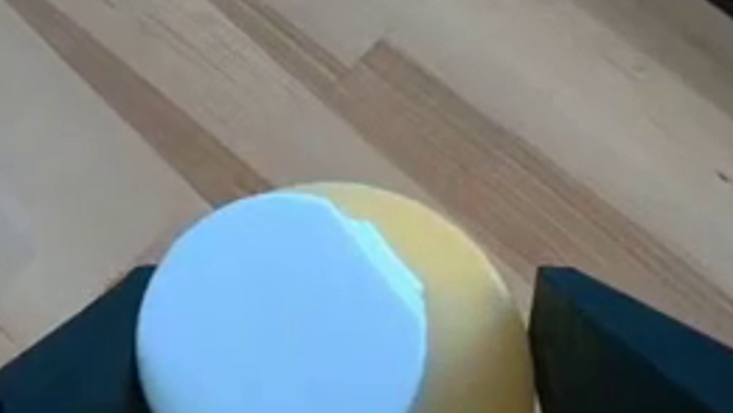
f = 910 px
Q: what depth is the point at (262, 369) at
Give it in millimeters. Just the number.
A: 83
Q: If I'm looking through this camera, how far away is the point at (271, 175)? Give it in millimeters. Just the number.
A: 264
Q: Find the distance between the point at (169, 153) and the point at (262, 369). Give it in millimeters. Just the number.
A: 193
